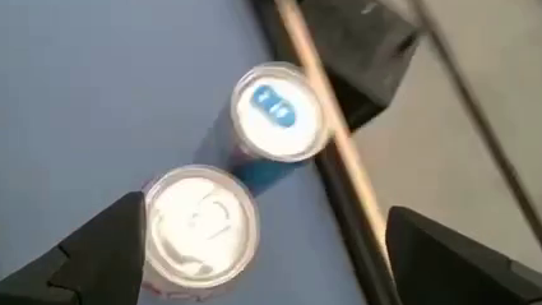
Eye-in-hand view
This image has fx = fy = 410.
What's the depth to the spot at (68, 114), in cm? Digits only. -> 29.6
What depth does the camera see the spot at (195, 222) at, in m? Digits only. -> 0.184
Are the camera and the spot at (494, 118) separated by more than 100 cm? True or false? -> True.
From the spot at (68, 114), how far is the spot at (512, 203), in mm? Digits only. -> 1646
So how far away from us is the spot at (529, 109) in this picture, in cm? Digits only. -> 182.7
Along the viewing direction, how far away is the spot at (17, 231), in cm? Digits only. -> 25.7
